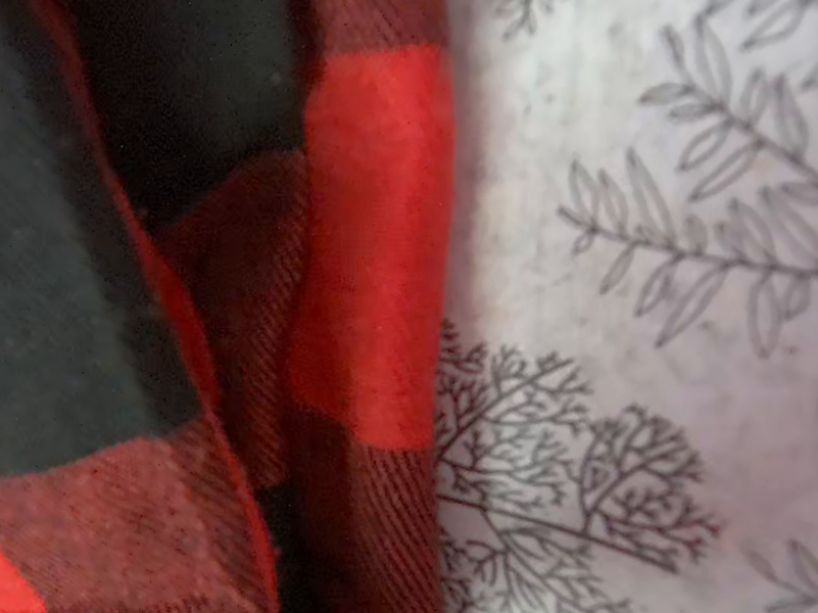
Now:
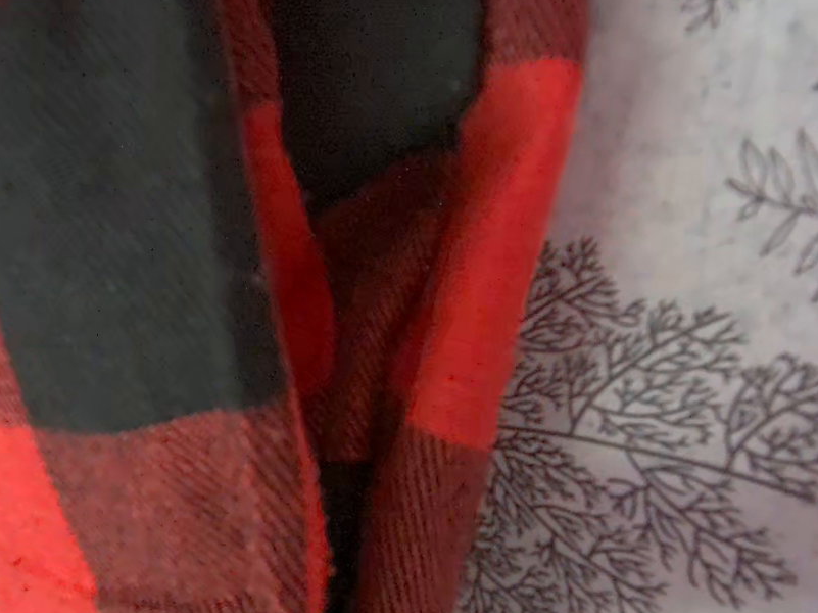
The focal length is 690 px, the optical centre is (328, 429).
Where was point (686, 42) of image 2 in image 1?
[504, 51]
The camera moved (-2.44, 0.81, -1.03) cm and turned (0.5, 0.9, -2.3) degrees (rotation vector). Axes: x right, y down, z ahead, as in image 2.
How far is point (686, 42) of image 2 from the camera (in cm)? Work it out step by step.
In image 1: (504, 51)
Lens distortion: small, but non-square pixels can throw off triangulation
Depth ≈ 8.3 cm
